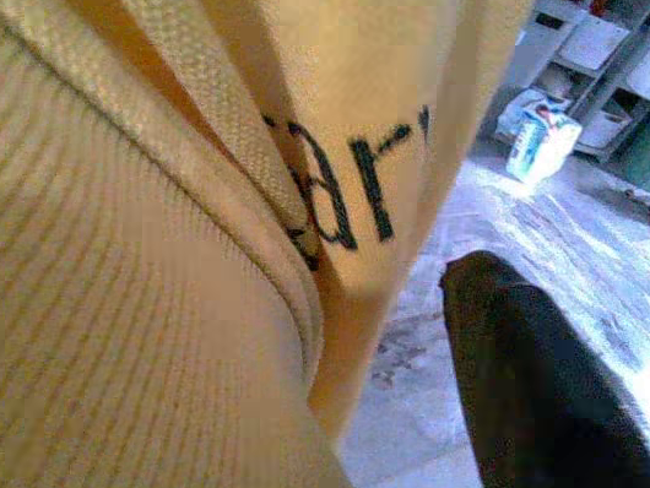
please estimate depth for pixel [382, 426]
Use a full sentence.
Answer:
Seen from the camera, pixel [382, 426] lies at a depth of 0.873 m.
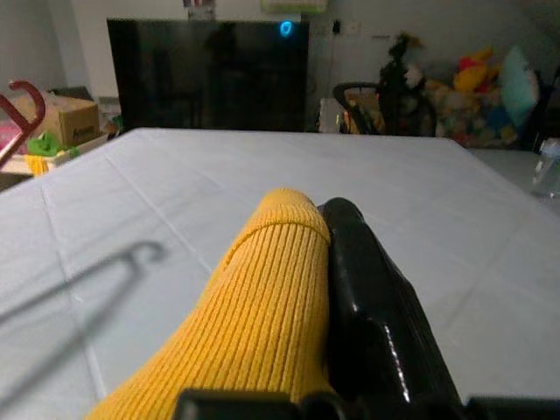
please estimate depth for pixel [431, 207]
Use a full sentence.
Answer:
Seen from the camera, pixel [431, 207] lies at a depth of 0.451 m.
